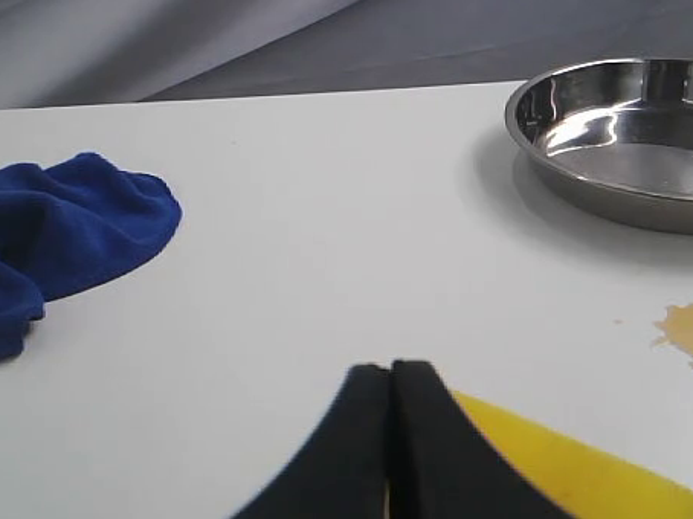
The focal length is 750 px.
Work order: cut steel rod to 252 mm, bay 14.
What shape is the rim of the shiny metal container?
The rim of the metal container is round.
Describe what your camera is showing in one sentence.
A white table holds a crumpled blue cloth on the left, a shiny metal pan at the upper right, and a flat yellow item near the bottom, with dark gripper fingers in the foreground.
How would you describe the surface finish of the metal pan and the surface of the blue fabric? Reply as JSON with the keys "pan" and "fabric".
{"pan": "shiny and reflective", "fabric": "soft and crumpled"}
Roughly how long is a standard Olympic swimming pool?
A standard Olympic swimming pool is 50 metres long.
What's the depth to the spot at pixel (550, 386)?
Seen from the camera, the spot at pixel (550, 386) lies at a depth of 0.366 meters.
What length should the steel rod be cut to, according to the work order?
252 mm
